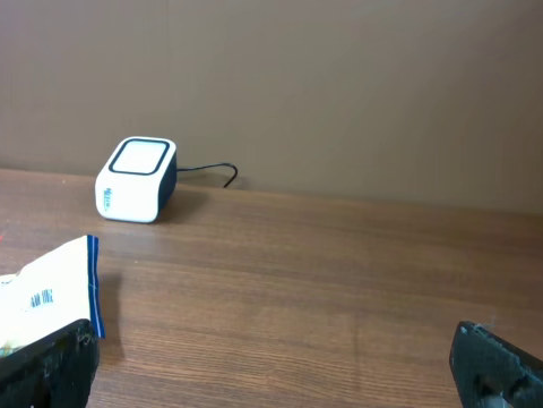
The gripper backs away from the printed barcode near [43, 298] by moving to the right.
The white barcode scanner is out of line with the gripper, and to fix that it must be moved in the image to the right.
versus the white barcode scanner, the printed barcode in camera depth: closer
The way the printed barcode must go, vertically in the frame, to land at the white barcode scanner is up.
